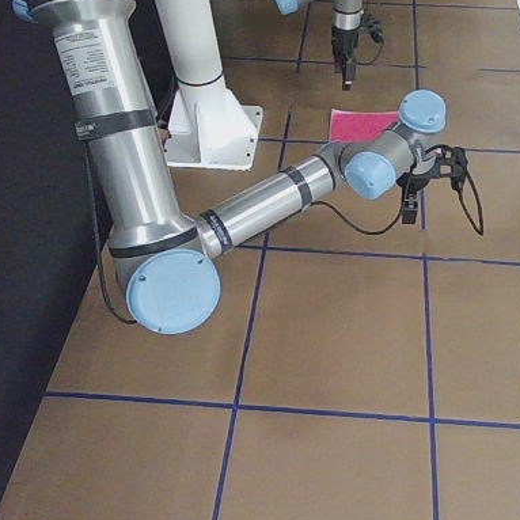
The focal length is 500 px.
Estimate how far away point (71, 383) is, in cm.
105.0
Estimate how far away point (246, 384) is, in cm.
105.1
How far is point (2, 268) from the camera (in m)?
1.004
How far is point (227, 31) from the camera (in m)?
1.808
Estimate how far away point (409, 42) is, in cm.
177.7
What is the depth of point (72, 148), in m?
1.231
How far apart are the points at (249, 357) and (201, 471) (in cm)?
24.4
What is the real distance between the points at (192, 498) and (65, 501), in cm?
23.1
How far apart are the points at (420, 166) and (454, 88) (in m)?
0.857
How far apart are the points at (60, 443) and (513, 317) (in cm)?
98.8
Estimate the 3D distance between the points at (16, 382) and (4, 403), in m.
0.051
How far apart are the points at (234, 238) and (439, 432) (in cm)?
55.4
